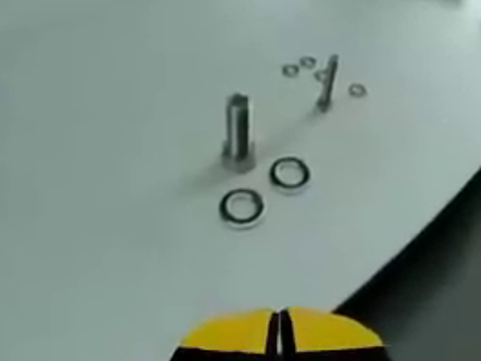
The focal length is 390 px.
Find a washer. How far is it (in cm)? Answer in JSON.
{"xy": [241, 199], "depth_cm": 31.1}
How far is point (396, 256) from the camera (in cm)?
28.5
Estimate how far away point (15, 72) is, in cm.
40.5
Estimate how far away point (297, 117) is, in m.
0.378
